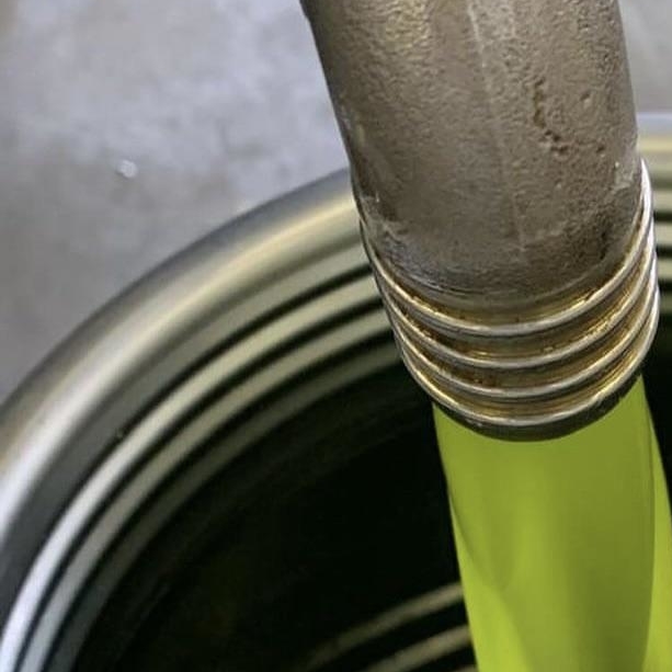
Question: So how far away from us is the point at 399,221 in this picture? Answer in a sentence.
Answer: The camera sees the point at 399,221 at a depth of 47.0 cm.

Question: Who's closer to the camera, the point at 509,419 or the point at 149,319? Answer in a sentence.
Answer: Between the point at 509,419 and the point at 149,319, the one closer to the camera is the point at 509,419.

Question: What is the depth value of the threaded metal fitting @ 532,344? Answer in a sentence.
Answer: The distance between the lens and the threaded metal fitting @ 532,344 is 48.6 cm.

Question: camera to the point at 528,66 distance pls
Tell me briefly.
Answer: The scene depth at the point at 528,66 is 44.7 cm.

Question: What's the length of the vector from the point at 509,419 to the threaded metal fitting @ 532,344? Answer in a sentence.
Answer: Going straight from the point at 509,419 to the threaded metal fitting @ 532,344 covers 2.0 cm.

Question: Work out how far the point at 149,319 is from the point at 399,221. Answer in a sentence.
Answer: A string stretched from the point at 149,319 to the point at 399,221 would measure 14.2 cm.

